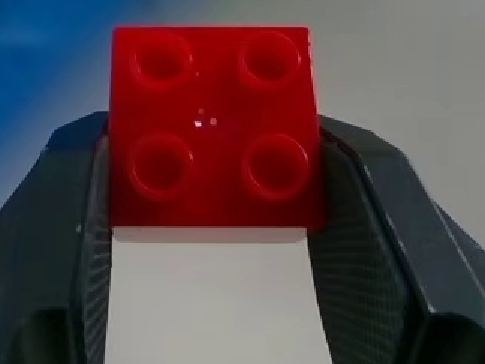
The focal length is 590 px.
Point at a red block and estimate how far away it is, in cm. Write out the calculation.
Location: (213, 113)
Edges: (108, 128), (318, 128)
Size in pixels = 318 - 108 = 210 px
Real size ≈ 3.2 cm
Depth = focal length · real size / size in pixels = 590 · 3.2 / 210 = 9.0 cm
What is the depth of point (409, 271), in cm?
6.1
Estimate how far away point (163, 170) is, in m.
0.09
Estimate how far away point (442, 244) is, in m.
0.06
